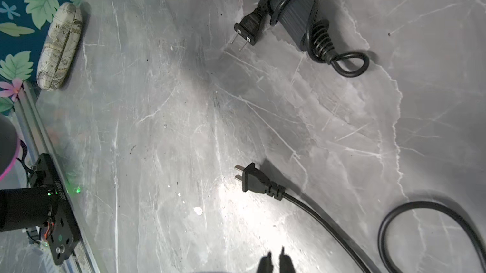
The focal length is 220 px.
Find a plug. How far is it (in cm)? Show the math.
Position in the image: (256, 183)
Edge pixels: (235, 166), (276, 199)
Apparent size = sqrt((276 - 235)^2 + (199 - 166)^2) = 53 px
Real size ≈ 5.8 cm
Distance = focal length * real size / apparent size = 220 * 5.8 / 53 = 24.1 cm
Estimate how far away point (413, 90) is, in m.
0.181
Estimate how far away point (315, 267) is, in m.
0.203
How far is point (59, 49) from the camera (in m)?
0.401
